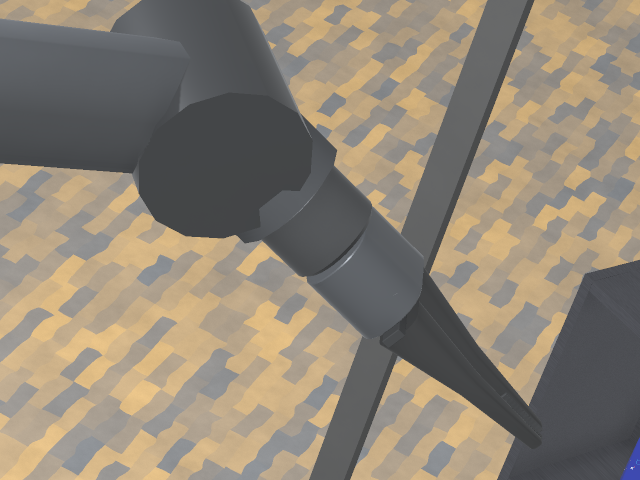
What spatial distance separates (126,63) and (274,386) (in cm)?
208.7

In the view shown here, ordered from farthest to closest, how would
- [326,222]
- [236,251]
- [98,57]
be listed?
1. [236,251]
2. [326,222]
3. [98,57]

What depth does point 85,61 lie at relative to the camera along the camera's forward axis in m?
1.320

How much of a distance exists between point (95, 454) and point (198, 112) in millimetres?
1882

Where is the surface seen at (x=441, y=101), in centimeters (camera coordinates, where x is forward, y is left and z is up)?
(415.8, -20.2, 23.0)

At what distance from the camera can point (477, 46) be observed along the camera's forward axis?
91.24 inches

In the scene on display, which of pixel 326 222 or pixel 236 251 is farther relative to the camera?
pixel 236 251

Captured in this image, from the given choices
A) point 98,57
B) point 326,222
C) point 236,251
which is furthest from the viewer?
point 236,251

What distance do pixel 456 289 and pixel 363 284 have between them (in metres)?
2.304

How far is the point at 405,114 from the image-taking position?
4090mm

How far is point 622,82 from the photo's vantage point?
14.406 ft

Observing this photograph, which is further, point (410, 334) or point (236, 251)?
point (236, 251)

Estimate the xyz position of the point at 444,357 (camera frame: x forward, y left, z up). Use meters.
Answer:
(1.451, -0.072, -0.068)

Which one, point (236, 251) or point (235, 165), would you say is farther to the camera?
point (236, 251)

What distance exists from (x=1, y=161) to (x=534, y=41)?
3.164 meters

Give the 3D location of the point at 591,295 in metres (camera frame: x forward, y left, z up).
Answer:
(2.741, -0.298, -0.061)

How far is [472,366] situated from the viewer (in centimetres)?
147.6

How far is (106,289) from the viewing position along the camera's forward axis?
347.4 cm

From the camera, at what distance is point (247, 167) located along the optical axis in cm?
138.0

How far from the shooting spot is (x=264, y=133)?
1368mm

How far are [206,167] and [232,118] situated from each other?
0.112ft

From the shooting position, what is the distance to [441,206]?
94.82 inches

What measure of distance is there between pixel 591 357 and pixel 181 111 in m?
1.546
